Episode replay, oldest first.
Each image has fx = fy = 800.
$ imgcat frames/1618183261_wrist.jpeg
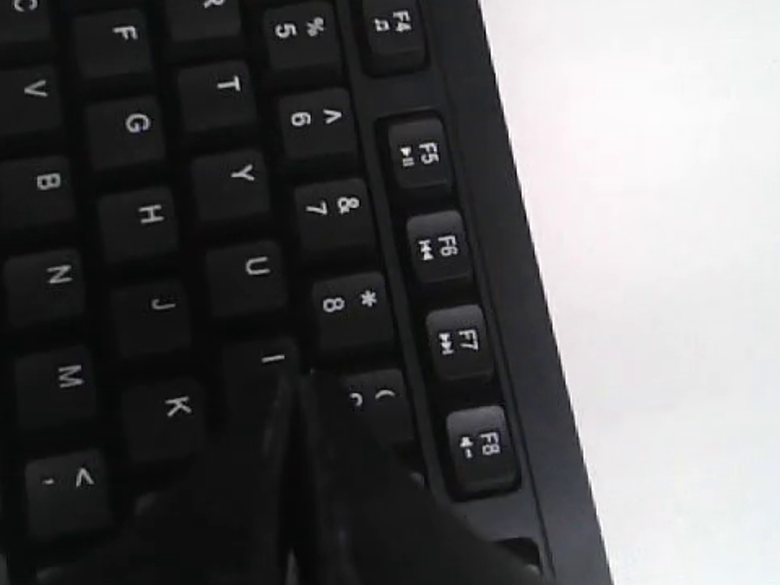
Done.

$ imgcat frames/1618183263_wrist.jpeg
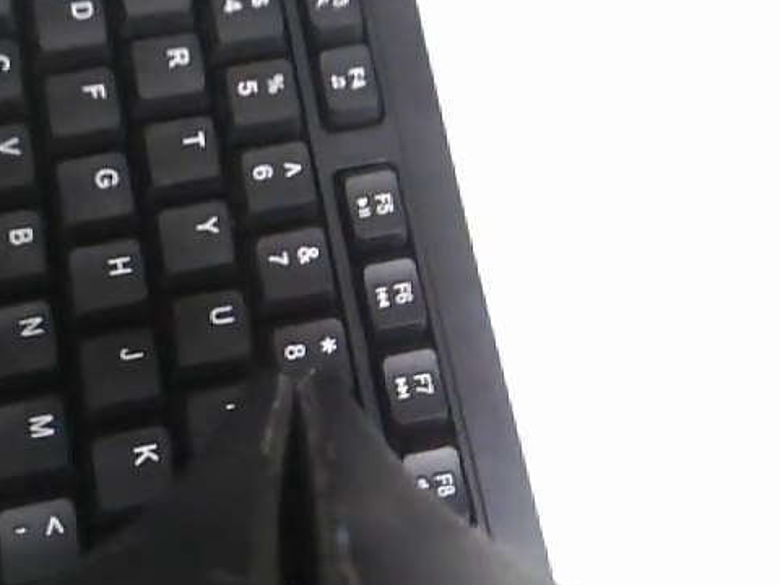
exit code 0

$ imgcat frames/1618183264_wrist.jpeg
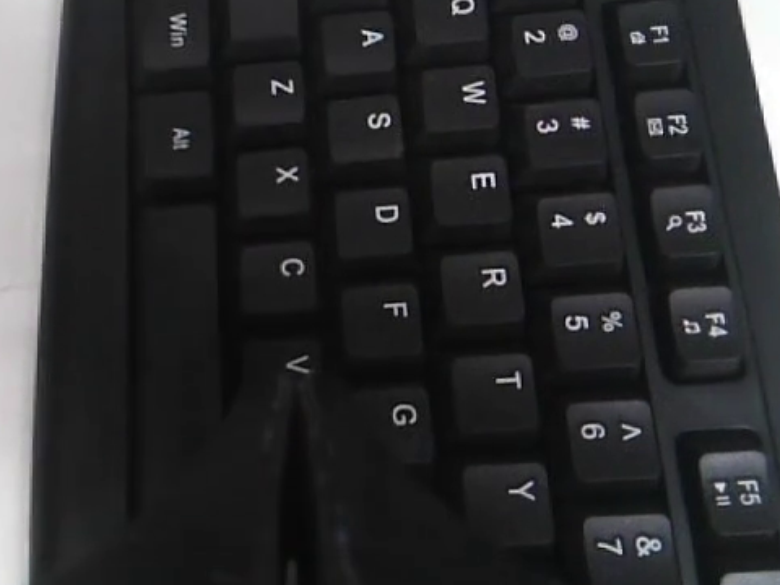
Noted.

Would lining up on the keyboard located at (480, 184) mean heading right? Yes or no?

Yes

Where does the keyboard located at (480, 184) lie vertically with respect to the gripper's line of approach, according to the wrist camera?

Up 32mm

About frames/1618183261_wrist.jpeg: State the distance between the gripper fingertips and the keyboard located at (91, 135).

77mm

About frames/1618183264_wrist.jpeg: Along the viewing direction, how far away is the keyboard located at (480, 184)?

152mm

